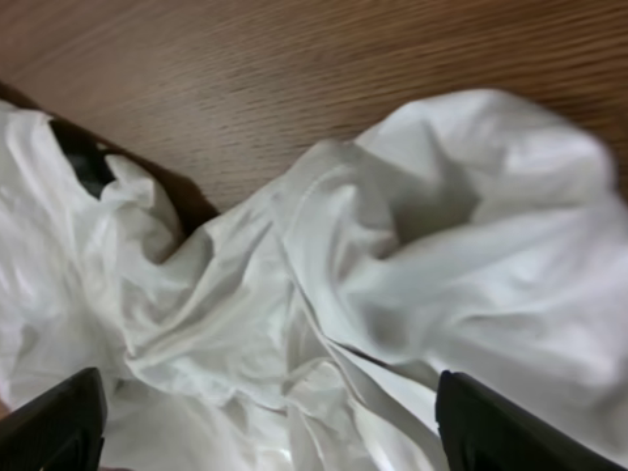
The range from the camera to the spot at pixel (614, 22) is 5.6 in.
The spot at pixel (33, 319) is at a depth of 11.9 in.
Going straight from the spot at pixel (614, 22) to the spot at pixel (33, 319) covers 14.6 in.
In this image, the depth of the spot at pixel (276, 52) is roughly 7.7 in.
The spot at pixel (85, 87) has a depth from the camera of 10.1 in.
